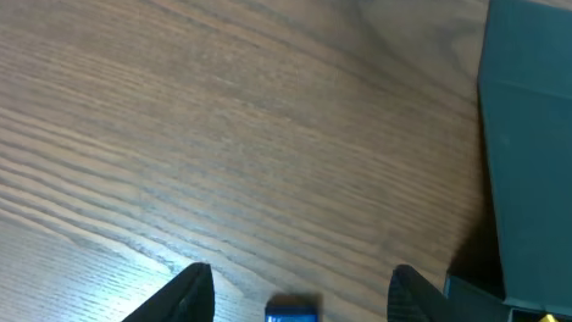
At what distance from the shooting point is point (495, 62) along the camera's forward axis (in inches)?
13.04

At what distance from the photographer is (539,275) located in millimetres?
257

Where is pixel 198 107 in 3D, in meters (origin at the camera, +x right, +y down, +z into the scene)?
(-0.070, -0.043, 0.319)

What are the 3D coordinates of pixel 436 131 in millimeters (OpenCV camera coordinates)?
(126, -25, 327)

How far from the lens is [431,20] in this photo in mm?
331

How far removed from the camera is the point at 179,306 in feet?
0.243

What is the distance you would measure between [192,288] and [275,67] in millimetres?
262

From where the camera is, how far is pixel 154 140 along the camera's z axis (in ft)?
1.039

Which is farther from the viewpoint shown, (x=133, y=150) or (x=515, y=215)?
(x=133, y=150)

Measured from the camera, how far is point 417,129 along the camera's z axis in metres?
0.327

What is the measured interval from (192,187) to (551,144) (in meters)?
0.292

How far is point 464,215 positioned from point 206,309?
28.5 centimetres

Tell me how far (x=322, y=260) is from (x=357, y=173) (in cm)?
7.5

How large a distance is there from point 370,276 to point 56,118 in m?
0.278

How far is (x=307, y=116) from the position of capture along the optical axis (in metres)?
0.323

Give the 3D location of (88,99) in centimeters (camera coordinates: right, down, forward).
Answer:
(-15.6, -4.9, 31.5)

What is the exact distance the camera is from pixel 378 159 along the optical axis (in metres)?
0.324

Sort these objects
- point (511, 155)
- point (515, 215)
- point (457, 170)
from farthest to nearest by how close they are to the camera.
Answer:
point (457, 170)
point (511, 155)
point (515, 215)

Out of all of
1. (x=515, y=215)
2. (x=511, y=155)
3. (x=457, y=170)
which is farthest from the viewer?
(x=457, y=170)

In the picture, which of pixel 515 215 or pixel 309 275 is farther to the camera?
pixel 309 275

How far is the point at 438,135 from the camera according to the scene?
0.327 metres

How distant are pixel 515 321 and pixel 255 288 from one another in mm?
185
